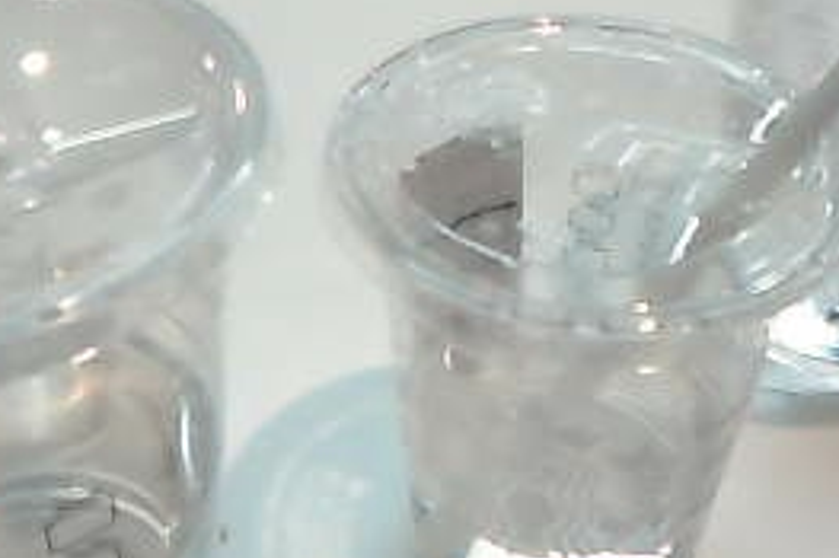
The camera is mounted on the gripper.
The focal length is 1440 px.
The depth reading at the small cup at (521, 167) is 26.2 cm.
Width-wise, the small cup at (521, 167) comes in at 7.9 cm.
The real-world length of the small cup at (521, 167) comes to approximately 11.5 cm.
